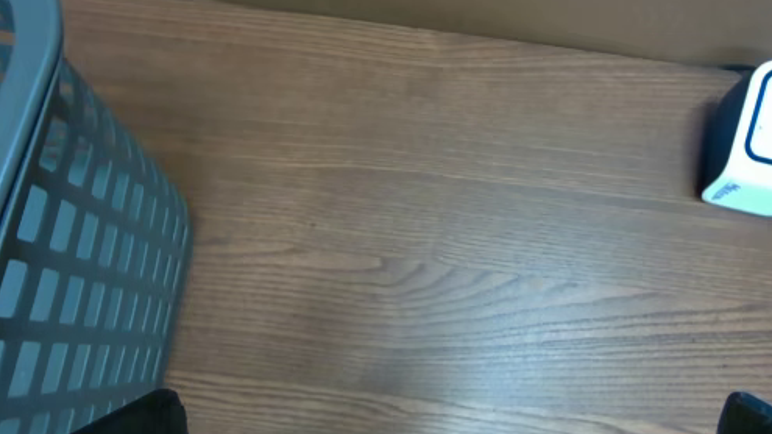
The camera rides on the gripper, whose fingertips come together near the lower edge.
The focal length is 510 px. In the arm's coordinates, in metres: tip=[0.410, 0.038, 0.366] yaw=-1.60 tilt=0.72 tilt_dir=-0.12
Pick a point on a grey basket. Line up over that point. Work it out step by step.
Grey basket: at (66, 220)
Going straight down, the gripper lands at: (412, 385)
Gap right in the picture ≈ -0.195 m
Gap up in the picture ≈ 0.088 m
Picture right, in the arm's axes = (cos(yaw), sin(yaw)) = (cos(-1.60), sin(-1.60)) = (-0.029, -1.000)
Picture up, in the arm's axes = (-sin(yaw), cos(yaw)) = (1.000, -0.029)
Move = gap right · picture right + gap up · picture up = -0.195 · (-0.029, -1.000) + 0.088 · (1.000, -0.029) = (0.094, 0.192) m
Target = tip + move = (0.410, 0.038) + (0.094, 0.192) = (0.504, 0.230) m
Distance to move = √(0.094² + 0.192²) = 0.214 m
Already lined up (within 0.02 m)? 0.214 ≥ 0.02, so no
